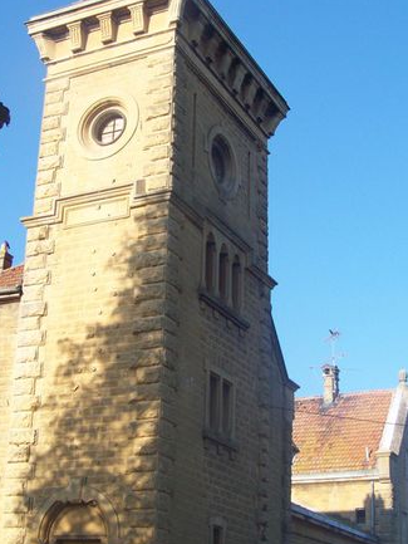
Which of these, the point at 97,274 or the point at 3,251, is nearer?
the point at 97,274

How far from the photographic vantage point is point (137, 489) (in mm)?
18725

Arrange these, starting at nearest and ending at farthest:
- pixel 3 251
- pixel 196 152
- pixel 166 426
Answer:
1. pixel 166 426
2. pixel 196 152
3. pixel 3 251

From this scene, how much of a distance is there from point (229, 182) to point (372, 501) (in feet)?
71.3

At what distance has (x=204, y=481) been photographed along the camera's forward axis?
67.5ft

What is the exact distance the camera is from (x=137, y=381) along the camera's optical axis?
19.5 metres

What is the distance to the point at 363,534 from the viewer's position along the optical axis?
38.9 meters

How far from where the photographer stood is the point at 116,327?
2019 centimetres

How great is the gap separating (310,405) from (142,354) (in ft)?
94.8

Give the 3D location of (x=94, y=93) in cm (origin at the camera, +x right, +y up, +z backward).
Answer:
(-250, 407, -2272)

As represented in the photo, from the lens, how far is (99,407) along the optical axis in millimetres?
19789

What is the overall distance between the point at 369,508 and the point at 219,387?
71.4ft

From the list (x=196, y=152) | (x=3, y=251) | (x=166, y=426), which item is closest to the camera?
(x=166, y=426)

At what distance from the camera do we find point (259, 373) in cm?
2410

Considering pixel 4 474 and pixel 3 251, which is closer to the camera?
pixel 4 474

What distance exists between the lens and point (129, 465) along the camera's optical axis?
19.0m

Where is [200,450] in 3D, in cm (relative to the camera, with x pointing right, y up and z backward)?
(-8, -374, -2061)

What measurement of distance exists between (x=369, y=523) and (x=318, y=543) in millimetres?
7690

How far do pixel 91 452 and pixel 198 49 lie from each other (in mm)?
9628

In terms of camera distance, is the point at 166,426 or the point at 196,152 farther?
the point at 196,152

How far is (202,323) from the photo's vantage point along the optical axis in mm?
21521

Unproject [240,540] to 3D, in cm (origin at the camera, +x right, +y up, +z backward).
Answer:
(82, -601, -2189)

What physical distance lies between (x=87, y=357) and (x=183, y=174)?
4.52 metres
